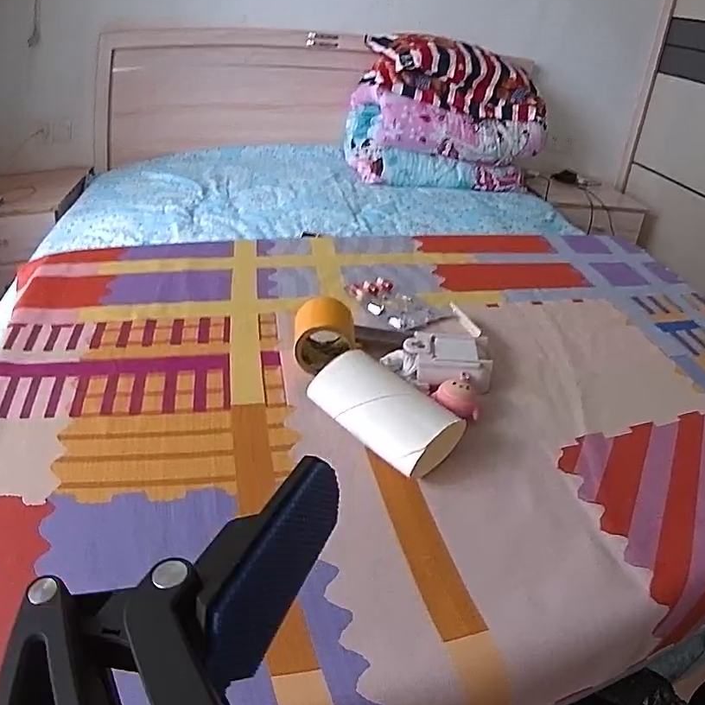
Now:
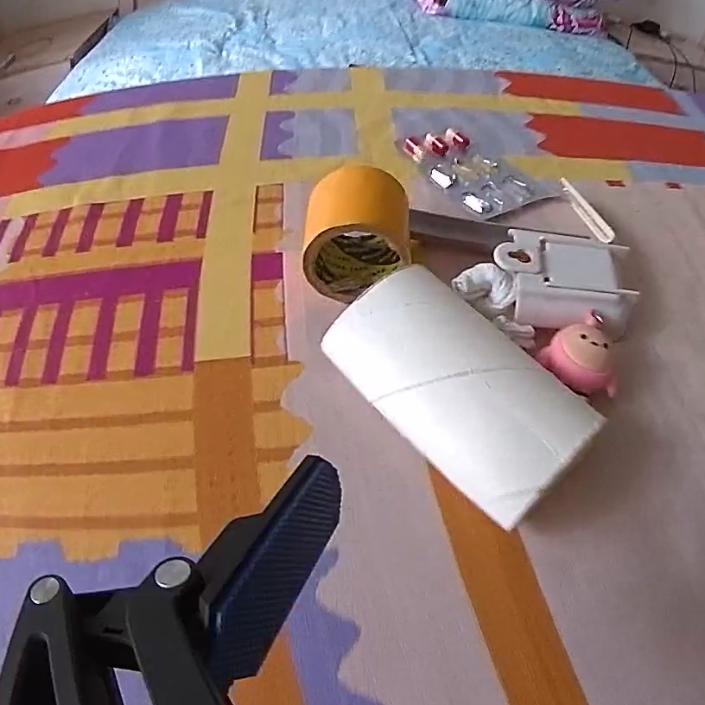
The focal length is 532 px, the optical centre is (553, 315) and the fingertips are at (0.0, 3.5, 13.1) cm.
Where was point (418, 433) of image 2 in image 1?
[359, 429]
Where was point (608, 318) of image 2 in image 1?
[473, 376]
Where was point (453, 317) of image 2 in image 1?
[379, 373]
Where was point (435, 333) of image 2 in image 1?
[368, 381]
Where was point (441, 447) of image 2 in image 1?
[371, 435]
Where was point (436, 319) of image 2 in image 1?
[369, 374]
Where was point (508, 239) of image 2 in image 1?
[412, 337]
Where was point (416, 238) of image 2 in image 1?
[359, 342]
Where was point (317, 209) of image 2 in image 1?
[299, 325]
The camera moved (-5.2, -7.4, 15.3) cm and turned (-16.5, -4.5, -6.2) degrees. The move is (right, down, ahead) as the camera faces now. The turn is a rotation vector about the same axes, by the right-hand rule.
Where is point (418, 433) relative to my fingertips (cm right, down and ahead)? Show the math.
Same point in image 1: (359, 429)
Lens distortion: noticeable, but triangulation still works here
Corrected for the turn = (359, 429) rotated by (16.5, 4.5, 6.2) degrees = (405, 255)
Shift in y = 255 - 433 = -178 px
Pixels from centre = 255 - 315 = -60 px
Depth = (focal length · move down - pixels from centre · move ahead) / shift = (532 · (-7.4) - (-60) · 15.3) / (-178) = (-3936.8 - (-918)) / (-178) = -3018.8 / (-178) = 17.0 cm
Right of the camera ≈ -4.5 cm
Down from the camera ≈ 3.9 cm
Offset = (right, down, depth) - fingertips = (-4.5, 3.9, 17.0) - (0.0, 3.5, 13.1) = (-4.5, 0.4, 3.9) cm
Between the fingers? no
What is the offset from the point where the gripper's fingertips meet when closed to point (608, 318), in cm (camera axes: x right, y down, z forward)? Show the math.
Same point in image 1: (473, 376)
Lens distortion: small
Corrected for the turn = (473, 376) rotated by (16.5, 4.5, 6.2) degrees = (517, 215)
Shift in y = 215 - 318 = -103 px
Pixels from centre = 215 - 315 = -100 px
Depth = (focal length · move down - pixels from centre · move ahead) / shift = (532 · (-7.4) - (-100) · 15.3) / (-103) = (-3936.8 - (-1530)) / (-103) = -2406.8 / (-103) = 23.4 cm
Right of the camera = (x - centre x) · depth / focal length = (608 - 553) · 23.4 / 532 = 2.4 cm
Down from the camera = (y - centre y) · depth / focal length = (318 - 315) · 23.4 / 532 = 0.1 cm
Offset = (right, down, depth) - fingertips = (2.4, 0.1, 23.4) - (0.0, 3.5, 13.1) = (2.4, -3.4, 10.3) cm
Between the fingers? no
